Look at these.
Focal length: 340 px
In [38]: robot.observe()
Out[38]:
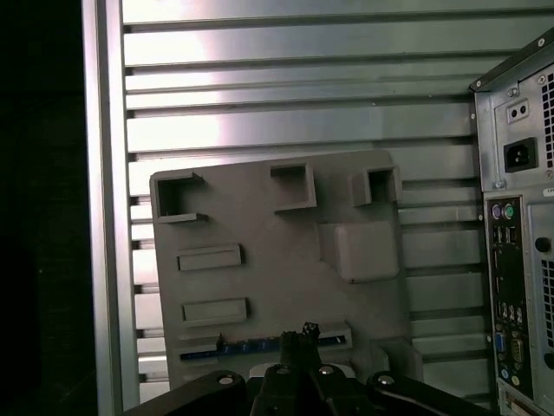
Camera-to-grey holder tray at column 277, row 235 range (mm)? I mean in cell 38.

The camera is 303 millimetres from the grey holder tray at column 277, row 235.

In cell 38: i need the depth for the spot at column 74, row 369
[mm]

Roughly 1091 millimetres from the viewpoint.

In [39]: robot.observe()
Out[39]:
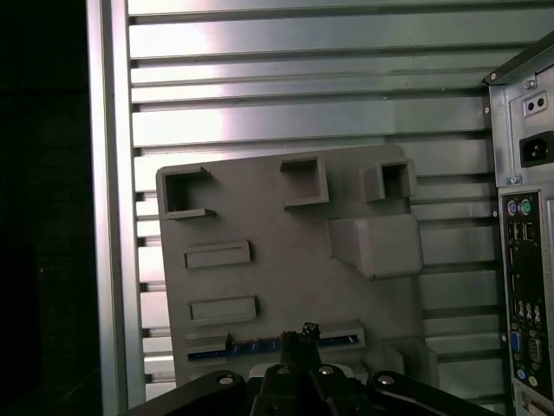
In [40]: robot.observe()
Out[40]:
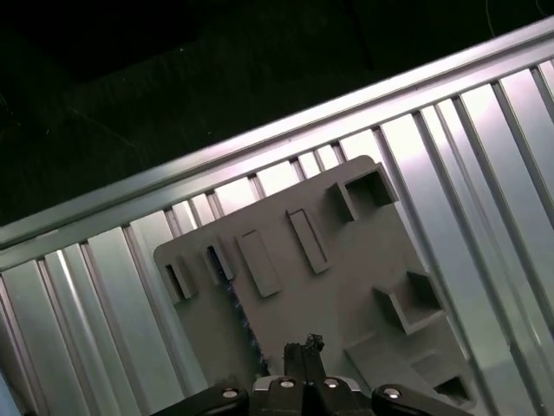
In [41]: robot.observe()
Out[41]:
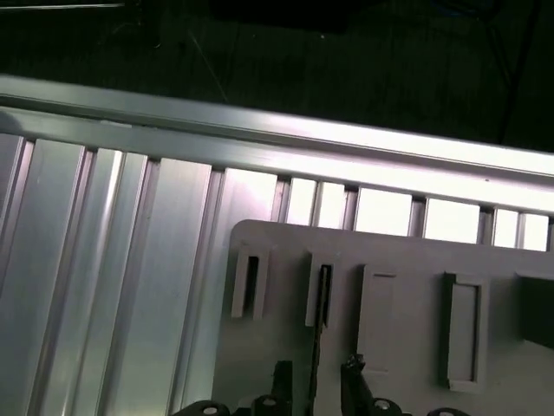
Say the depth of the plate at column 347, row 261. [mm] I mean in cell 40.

293 millimetres or so.

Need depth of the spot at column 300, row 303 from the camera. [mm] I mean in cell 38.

The camera is 300 millimetres from the spot at column 300, row 303.

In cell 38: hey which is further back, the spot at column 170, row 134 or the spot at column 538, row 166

It's the spot at column 170, row 134.

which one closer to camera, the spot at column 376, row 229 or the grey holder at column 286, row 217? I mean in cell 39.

It looks like the spot at column 376, row 229 is nearer.

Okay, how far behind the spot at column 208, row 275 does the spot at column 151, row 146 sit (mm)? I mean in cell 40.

796 millimetres behind.

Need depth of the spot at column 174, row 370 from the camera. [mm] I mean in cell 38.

Roughly 296 millimetres from the viewpoint.

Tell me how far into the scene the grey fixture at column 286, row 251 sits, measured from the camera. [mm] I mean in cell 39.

294 millimetres, roughly.

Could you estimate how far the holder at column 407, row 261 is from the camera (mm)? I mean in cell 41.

192 millimetres from the camera.

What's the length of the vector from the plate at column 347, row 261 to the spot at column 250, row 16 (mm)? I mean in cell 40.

1080 millimetres or so.

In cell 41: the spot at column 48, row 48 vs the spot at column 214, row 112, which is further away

That would be the spot at column 48, row 48.

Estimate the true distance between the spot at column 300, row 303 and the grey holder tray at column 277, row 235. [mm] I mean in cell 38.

It comes to 63 millimetres.

